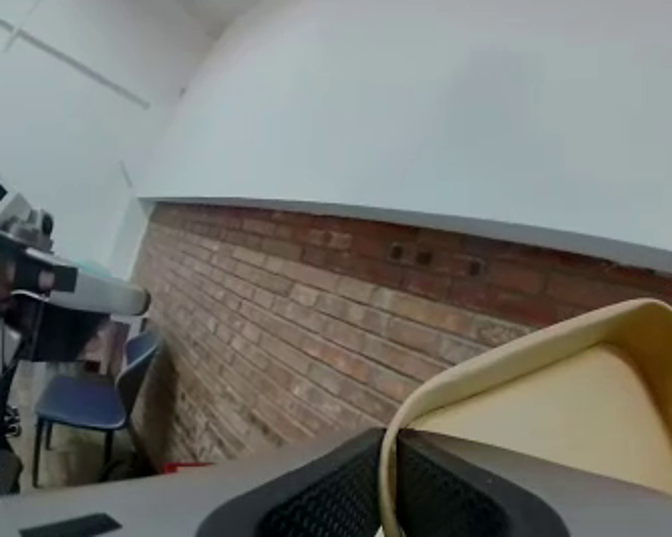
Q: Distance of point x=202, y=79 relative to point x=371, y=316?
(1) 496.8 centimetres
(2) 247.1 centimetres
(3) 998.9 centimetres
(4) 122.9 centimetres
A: 2
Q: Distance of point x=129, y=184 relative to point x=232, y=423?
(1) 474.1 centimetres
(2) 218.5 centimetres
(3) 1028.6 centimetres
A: 2
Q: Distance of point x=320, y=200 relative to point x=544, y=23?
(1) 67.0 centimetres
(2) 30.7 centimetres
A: 1
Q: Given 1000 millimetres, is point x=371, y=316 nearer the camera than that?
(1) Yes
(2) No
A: 1
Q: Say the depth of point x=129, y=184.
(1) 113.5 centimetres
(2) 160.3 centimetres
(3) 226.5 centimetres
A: 3
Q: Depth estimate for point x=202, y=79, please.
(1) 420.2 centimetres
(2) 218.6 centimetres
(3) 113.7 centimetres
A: 2
